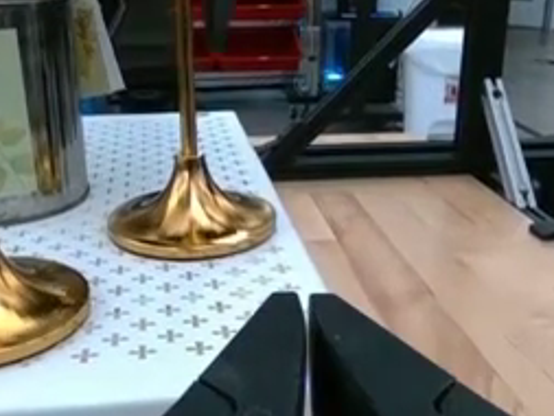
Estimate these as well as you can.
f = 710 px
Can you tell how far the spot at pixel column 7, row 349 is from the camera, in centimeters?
About 18.8 cm
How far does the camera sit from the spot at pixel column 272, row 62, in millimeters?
About 3971 mm
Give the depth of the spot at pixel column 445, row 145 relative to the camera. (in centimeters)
About 82.8 cm
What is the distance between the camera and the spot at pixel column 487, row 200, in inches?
About 28.8 in
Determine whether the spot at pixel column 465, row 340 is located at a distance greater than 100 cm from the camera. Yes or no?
No
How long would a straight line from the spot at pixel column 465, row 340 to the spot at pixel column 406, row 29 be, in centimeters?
About 38.1 cm
